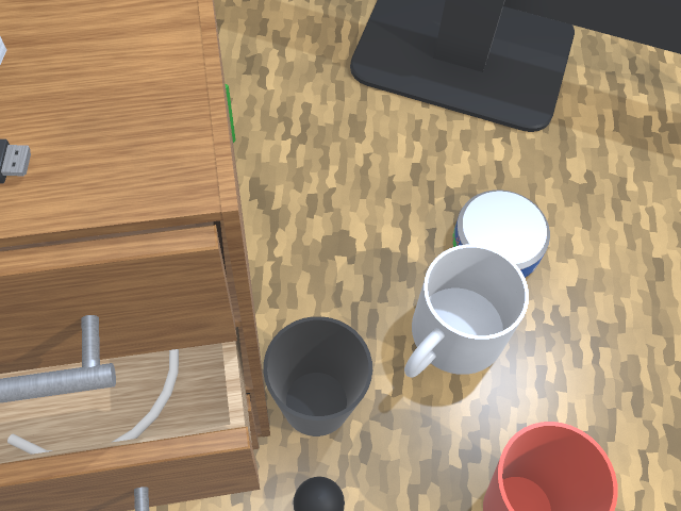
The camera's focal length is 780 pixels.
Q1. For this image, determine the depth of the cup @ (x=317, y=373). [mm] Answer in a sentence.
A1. It's 668 mm away.

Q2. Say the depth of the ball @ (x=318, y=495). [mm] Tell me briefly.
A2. About 585 mm from the camera.

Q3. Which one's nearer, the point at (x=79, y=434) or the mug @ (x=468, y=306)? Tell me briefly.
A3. the point at (x=79, y=434)

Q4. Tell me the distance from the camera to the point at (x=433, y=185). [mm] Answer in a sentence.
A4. Its depth is about 769 mm.

